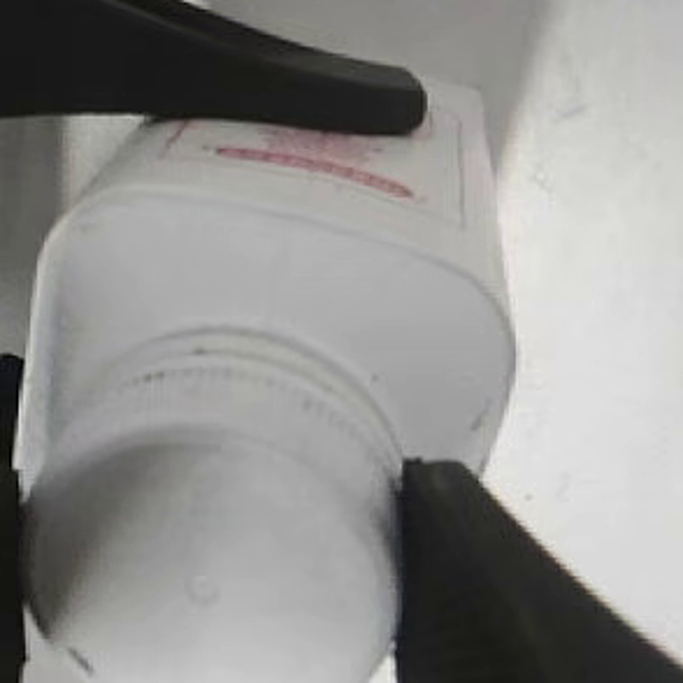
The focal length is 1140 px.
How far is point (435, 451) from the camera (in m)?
0.135
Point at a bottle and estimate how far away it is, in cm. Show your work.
Position in the image: (270, 317)
Opposite edges: (19, 431), (504, 399)
Apparent size = √((504 - 19)² + (431 - 399)²) = 486 px
Actual size ≈ 5.9 cm
Distance from the camera = focal length × actual size / apparent size = 1140 × 5.9 / 486 = 13.8 cm
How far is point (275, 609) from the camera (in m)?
0.117
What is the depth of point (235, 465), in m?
0.114
